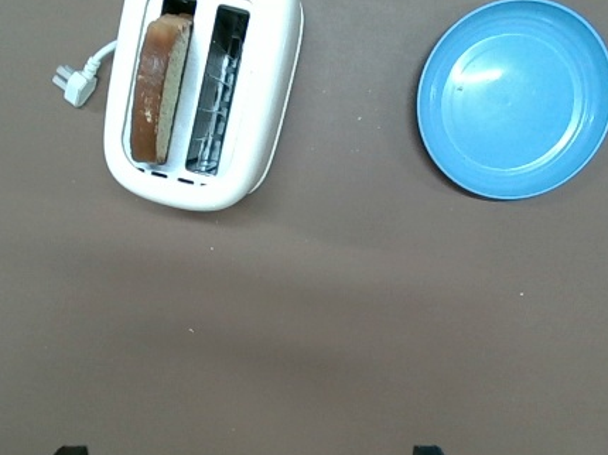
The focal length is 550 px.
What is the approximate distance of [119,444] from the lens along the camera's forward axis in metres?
0.656

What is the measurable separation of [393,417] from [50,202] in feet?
1.538

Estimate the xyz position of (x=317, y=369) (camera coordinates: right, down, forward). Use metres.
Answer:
(0.015, 0.167, 0.638)

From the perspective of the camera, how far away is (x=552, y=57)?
570 mm

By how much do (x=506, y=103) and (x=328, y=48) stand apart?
194 millimetres

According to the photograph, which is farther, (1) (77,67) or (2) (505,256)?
(2) (505,256)

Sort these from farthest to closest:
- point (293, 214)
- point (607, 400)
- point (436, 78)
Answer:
point (607, 400) → point (293, 214) → point (436, 78)

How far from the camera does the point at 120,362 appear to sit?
2.088 ft

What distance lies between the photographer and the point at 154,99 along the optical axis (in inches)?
14.56

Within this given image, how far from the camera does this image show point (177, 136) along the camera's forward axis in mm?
435

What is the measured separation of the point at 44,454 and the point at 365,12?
2.102ft

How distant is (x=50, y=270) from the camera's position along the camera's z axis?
61.6cm

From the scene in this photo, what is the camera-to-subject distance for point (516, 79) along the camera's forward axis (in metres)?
0.575

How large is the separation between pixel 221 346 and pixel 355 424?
187 mm

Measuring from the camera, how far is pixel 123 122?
0.430 m

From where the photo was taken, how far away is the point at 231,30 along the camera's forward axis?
443 millimetres

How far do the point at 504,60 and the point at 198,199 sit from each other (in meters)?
0.350

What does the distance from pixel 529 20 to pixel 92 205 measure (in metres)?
0.496

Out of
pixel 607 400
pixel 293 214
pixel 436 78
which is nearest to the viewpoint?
pixel 436 78

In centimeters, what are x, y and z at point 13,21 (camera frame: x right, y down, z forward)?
(-30.4, -21.5, 56.9)

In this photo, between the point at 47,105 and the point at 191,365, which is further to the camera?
the point at 191,365

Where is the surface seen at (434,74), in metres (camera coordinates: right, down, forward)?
(0.132, -0.155, 0.566)

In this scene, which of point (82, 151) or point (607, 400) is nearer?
point (82, 151)
